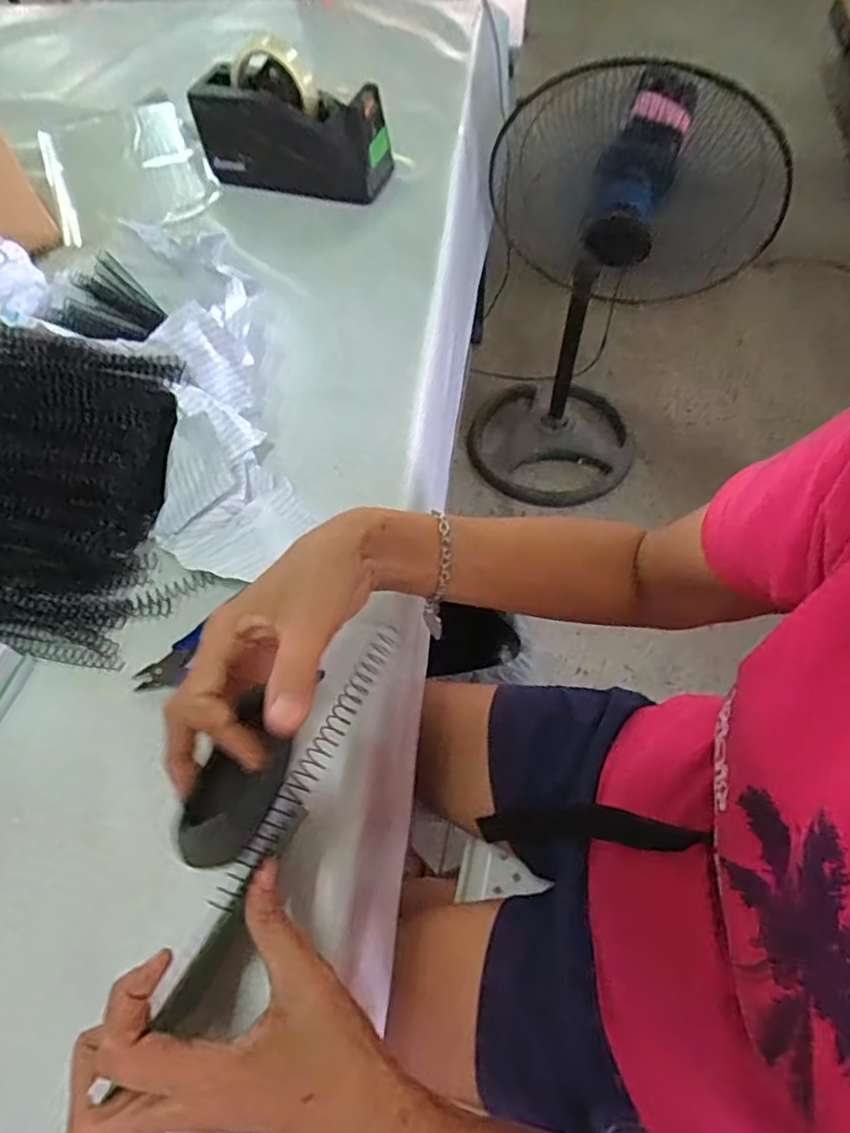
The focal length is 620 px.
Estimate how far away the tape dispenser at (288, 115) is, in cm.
69.6
